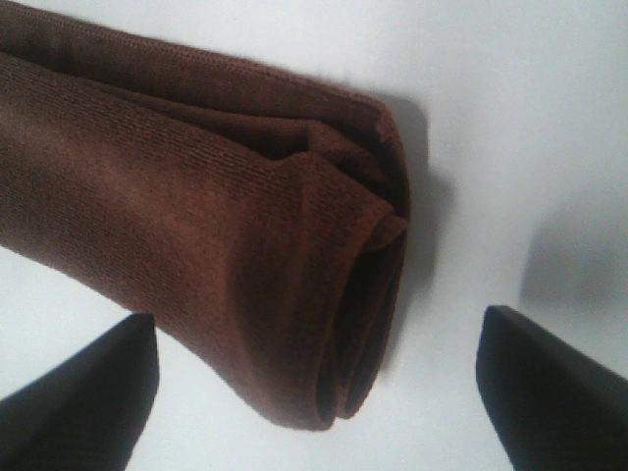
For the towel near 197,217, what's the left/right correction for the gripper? left: 1.4 inches
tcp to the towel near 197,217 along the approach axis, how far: roughly 1.7 inches
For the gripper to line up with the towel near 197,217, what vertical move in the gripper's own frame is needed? up: 0.7 inches
